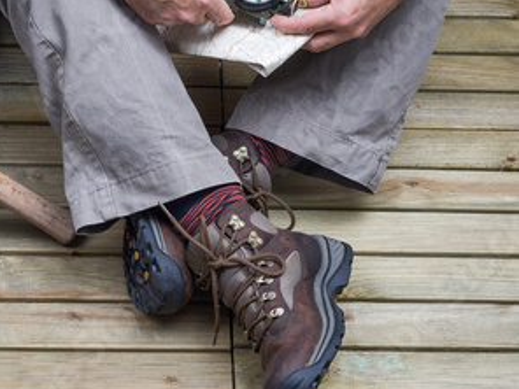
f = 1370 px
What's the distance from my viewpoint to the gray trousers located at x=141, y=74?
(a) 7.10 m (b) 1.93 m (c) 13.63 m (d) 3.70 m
b
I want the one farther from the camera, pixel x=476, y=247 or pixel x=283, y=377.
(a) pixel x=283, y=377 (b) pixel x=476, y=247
b
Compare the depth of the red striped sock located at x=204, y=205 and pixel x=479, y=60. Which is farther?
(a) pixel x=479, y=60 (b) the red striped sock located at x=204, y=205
a
